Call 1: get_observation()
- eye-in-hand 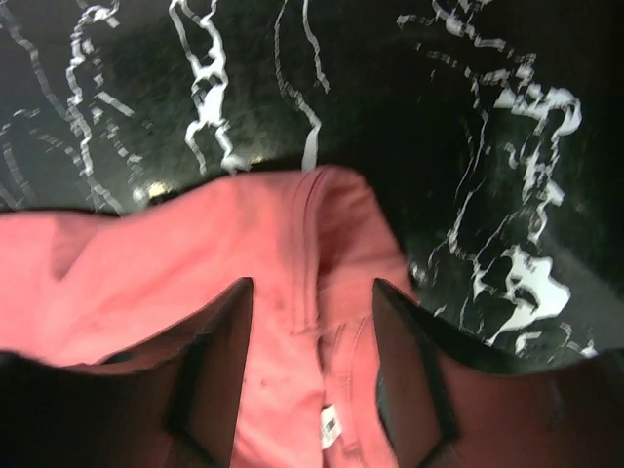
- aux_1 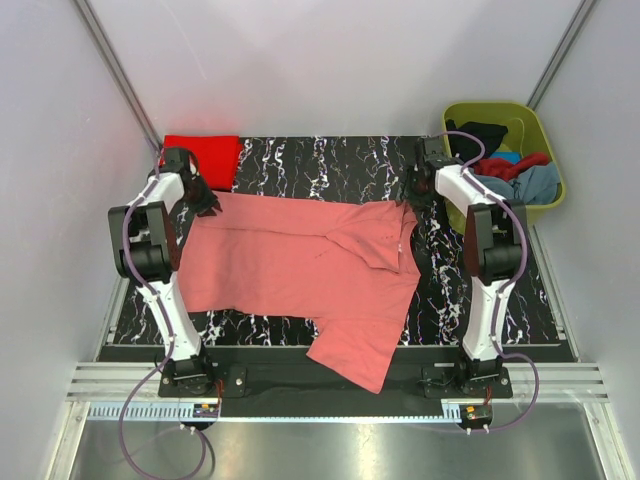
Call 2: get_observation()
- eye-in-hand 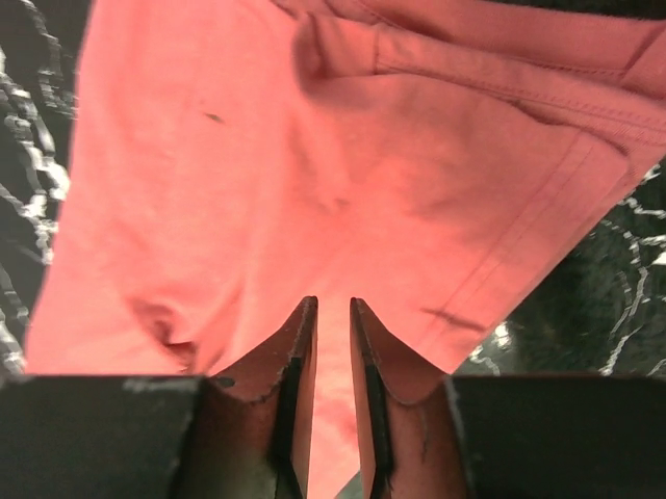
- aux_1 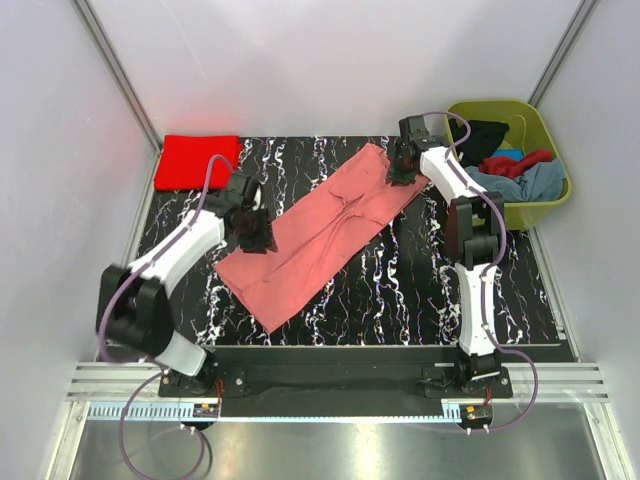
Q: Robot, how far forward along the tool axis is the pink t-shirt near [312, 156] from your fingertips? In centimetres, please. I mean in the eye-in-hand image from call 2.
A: About 7.5 cm, forward only.
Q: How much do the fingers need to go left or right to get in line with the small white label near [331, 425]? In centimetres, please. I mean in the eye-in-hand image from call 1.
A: Just about 1.1 cm to the right.
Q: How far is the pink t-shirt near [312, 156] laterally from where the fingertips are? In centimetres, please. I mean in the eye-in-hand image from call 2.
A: 0.9 cm to the left, more or less.
